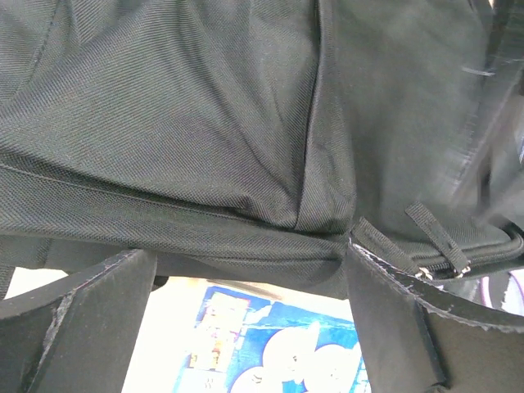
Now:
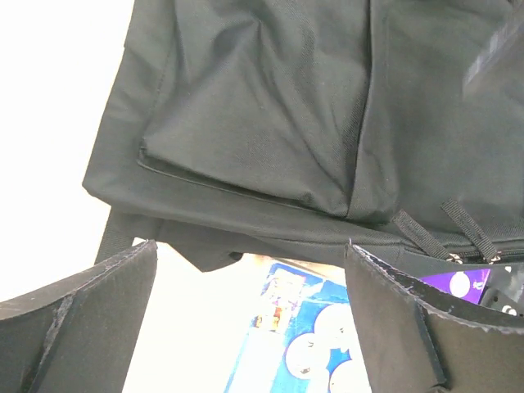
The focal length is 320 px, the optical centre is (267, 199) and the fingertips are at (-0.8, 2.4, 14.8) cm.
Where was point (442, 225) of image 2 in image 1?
[407, 234]
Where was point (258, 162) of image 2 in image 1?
[176, 159]
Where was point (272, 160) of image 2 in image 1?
[196, 156]
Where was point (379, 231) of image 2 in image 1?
[337, 242]
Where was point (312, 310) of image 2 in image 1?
[259, 339]
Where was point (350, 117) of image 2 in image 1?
[296, 103]
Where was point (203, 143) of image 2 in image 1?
[94, 132]
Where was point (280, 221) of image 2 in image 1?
[211, 235]
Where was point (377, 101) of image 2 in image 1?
[329, 83]
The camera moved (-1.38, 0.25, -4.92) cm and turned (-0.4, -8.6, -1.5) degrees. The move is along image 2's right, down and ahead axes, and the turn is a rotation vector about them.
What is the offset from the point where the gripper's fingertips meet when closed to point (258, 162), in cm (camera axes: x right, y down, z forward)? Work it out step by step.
Same point in image 1: (176, 159)
Lens distortion: small
Corrected for the turn = (176, 159) rotated by (0.4, 8.6, 1.5) degrees = (227, 156)
Disparity in x = 227 − 258 = -31 px
Pixels from centre = 227 − 267 = -40 px
Depth = (focal length × move right − pixels from centre × move ahead) ÷ disparity = (320 × (-1.38) − (-40) × (-4.92)) ÷ (-31) = (-441.6 − 196.8) ÷ (-31) = -638.4 ÷ (-31) = 20.6 cm
Right of the camera = (x − centre x) × depth ÷ focal length = (258 − 267) × 20.6 ÷ 320 = -0.6 cm
Down from the camera = (y − centre y) × depth ÷ focal length = (162 − 199) × 20.6 ÷ 320 = -2.4 cm
From the fingertips = (right, down, depth) − fingertips = (-0.6, -2.4, 20.6) − (-0.8, 2.4, 14.8) = (0.2, -4.8, 5.8) cm
Between the fingers? no
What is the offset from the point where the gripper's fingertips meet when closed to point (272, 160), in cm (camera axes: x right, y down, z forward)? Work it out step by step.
Same point in image 1: (196, 156)
Lens distortion: small
Corrected for the turn = (196, 156) rotated by (0.4, 8.6, 1.5) degrees = (246, 153)
Disparity in x = 246 − 272 = -26 px
Pixels from centre = 246 − 267 = -21 px
Depth = (focal length × move right − pixels from centre × move ahead) ÷ disparity = (320 × (-1.38) − (-21) × (-4.92)) ÷ (-26) = (-441.6 − 103.32) ÷ (-26) = -544.92 ÷ (-26) = 21.0 cm
Right of the camera = (x − centre x) × depth ÷ focal length = (272 − 267) × 21.0 ÷ 320 = 0.3 cm
Down from the camera = (y − centre y) × depth ÷ focal length = (160 − 199) × 21.0 ÷ 320 = -2.6 cm
From the fingertips = (right, down, depth) − fingertips = (0.3, -2.6, 21.0) − (-0.8, 2.4, 14.8) = (1.1, -5.0, 6.2) cm
Between the fingers? no
